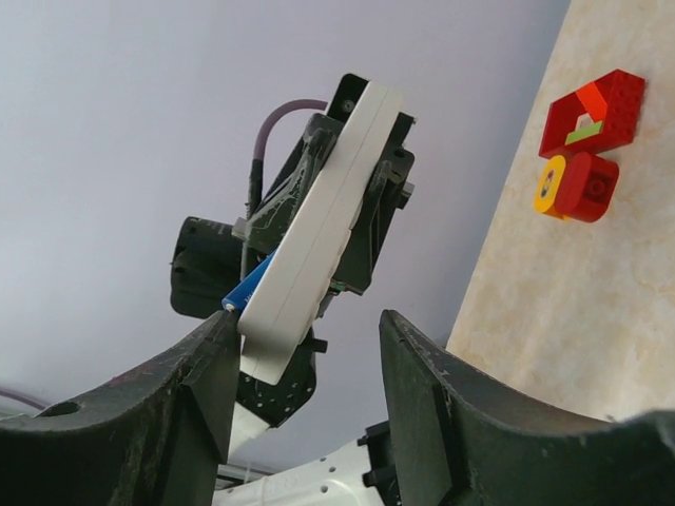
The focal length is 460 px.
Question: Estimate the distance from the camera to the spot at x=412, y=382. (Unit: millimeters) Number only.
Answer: 100

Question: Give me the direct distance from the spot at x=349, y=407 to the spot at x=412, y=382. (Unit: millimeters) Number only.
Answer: 692

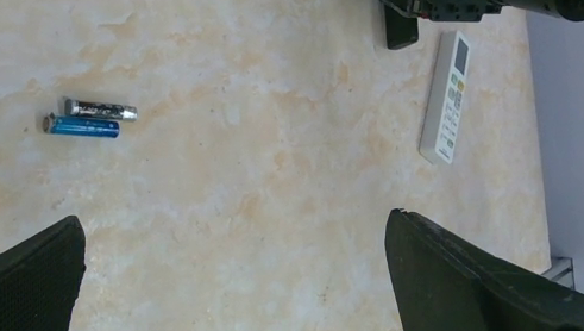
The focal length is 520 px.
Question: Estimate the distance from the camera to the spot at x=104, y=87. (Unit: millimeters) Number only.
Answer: 303

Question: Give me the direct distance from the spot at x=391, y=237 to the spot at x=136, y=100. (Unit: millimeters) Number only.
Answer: 218

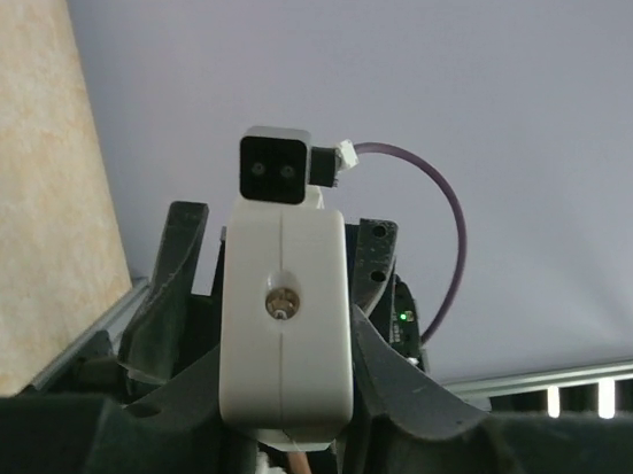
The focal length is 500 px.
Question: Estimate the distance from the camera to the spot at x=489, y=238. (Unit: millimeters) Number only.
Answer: 884

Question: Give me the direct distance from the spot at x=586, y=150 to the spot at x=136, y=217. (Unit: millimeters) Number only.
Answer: 782

